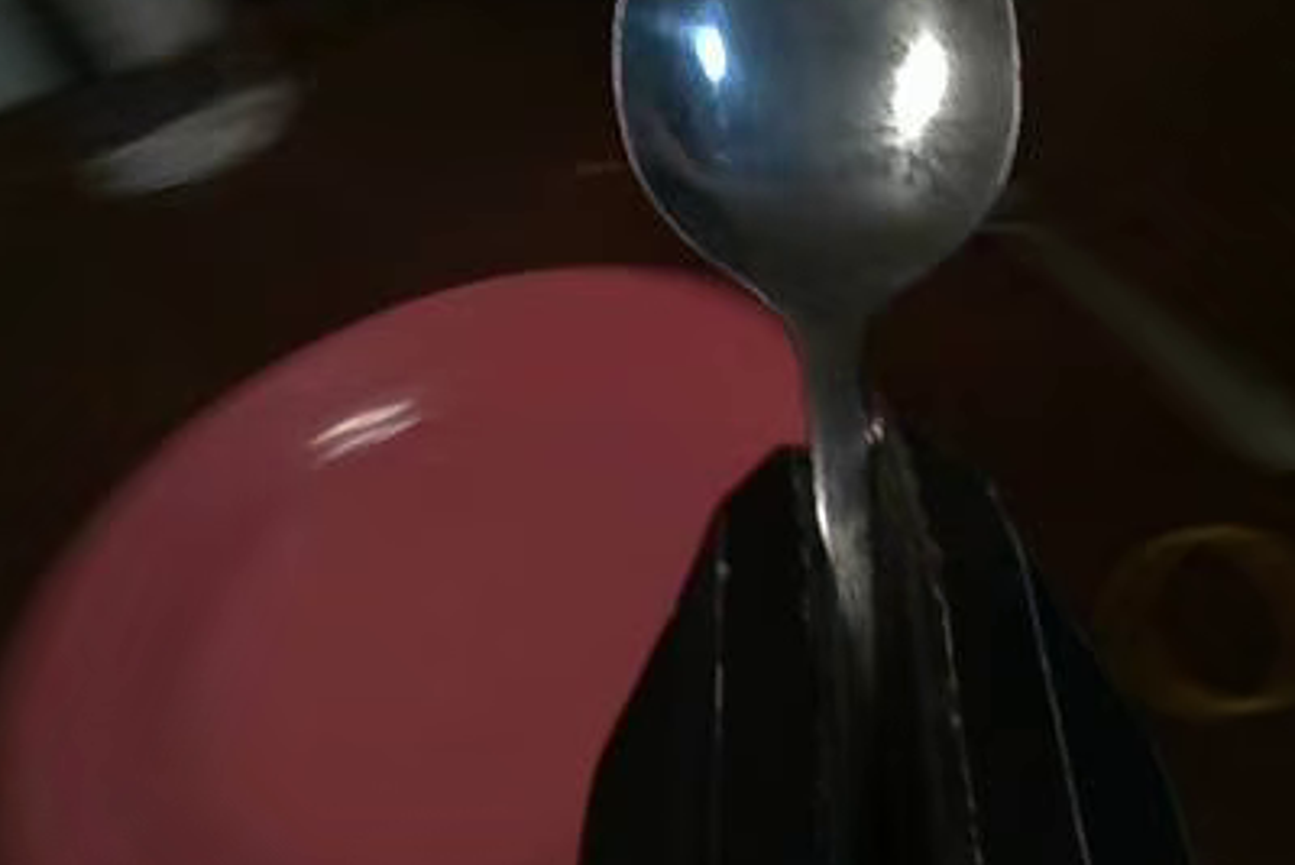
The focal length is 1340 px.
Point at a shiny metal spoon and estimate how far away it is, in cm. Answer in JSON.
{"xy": [814, 4], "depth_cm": 11.8}
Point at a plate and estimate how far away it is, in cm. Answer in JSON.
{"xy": [312, 694], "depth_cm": 29.0}
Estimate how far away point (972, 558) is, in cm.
8.7
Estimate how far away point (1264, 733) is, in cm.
22.7
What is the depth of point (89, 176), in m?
0.510
